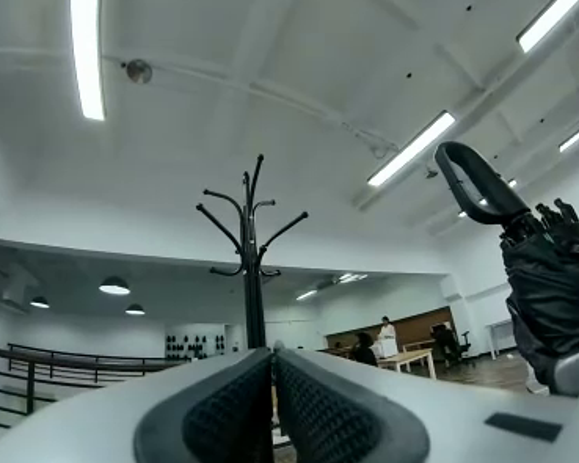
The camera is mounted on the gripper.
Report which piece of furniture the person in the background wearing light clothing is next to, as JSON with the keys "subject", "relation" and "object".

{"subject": "person in light clothing", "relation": "next to", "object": "wooden table"}

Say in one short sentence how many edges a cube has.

A cube has 12 edges.

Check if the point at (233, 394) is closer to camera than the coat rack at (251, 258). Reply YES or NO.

YES

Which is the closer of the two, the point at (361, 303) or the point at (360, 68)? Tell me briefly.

The point at (360, 68).

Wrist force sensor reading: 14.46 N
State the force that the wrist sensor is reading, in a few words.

14.46 N

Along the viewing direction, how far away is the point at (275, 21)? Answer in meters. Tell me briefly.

1.94m, roughly.

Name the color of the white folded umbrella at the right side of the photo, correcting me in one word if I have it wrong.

Black

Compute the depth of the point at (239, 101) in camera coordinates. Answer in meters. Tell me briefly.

2.62m, roughly.

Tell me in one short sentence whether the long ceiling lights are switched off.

No, the long ceiling lights are switched on.

